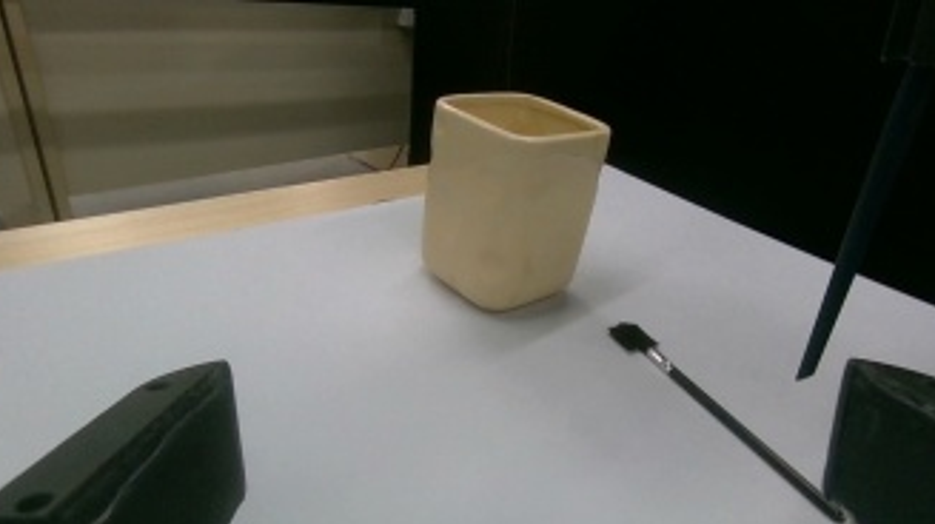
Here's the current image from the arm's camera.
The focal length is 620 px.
Ignore everything else; how wide is the beige cup? Roughly is fine.
10 centimeters
The length of the beige cup is what? Roughly is fine.
14 centimeters
Can you measure the black brush @ (x=628, y=334) to the beige cup @ (x=517, y=149)? Roughly is fine.
13 centimeters
Hey, which is nearer the camera, the beige cup or the black brush @ (x=628, y=334)?
the beige cup
